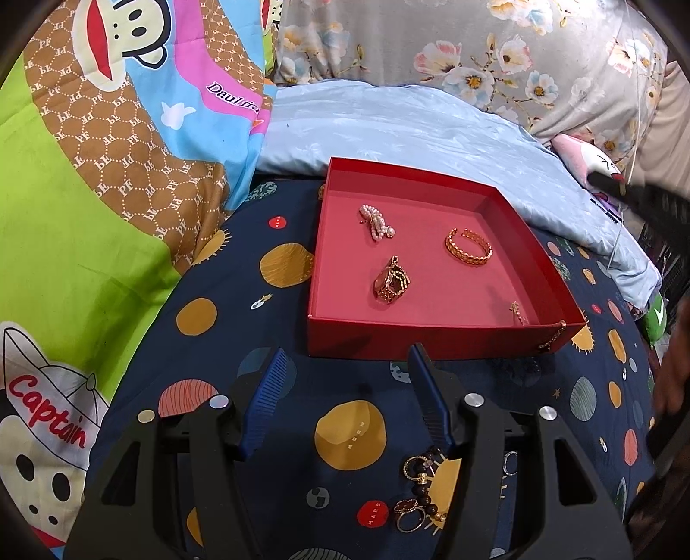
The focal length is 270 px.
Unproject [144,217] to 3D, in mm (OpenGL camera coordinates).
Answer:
(-186, 57, -188)

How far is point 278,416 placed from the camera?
147mm

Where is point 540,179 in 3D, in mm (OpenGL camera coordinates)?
(487, 251, -496)

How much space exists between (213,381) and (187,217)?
167 millimetres

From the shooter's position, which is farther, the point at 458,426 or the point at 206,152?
the point at 206,152

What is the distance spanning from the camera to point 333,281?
0.229 meters

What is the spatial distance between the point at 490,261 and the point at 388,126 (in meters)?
0.369

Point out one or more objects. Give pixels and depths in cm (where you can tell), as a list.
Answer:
- dark red stone (391, 281): 22.7 cm
- thin silvery ring (510, 463)
- navy planet-print bed sheet (276, 328): 19.2 cm
- shallow red cardboard box (436, 340): 16.2 cm
- thin gold chain (556, 336)
- gold chain-link open cuff bracelet (469, 247)

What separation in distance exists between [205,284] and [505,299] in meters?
0.291

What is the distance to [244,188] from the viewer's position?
318mm

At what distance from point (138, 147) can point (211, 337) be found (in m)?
0.216

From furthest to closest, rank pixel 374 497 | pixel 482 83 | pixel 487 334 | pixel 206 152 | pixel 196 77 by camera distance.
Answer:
1. pixel 482 83
2. pixel 196 77
3. pixel 206 152
4. pixel 487 334
5. pixel 374 497

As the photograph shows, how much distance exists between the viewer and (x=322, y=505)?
111 mm

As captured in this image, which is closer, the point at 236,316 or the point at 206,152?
the point at 236,316

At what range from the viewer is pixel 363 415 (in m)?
0.149

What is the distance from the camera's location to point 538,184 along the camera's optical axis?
46.3 centimetres

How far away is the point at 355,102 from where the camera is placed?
642mm

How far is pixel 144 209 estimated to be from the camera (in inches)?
7.55
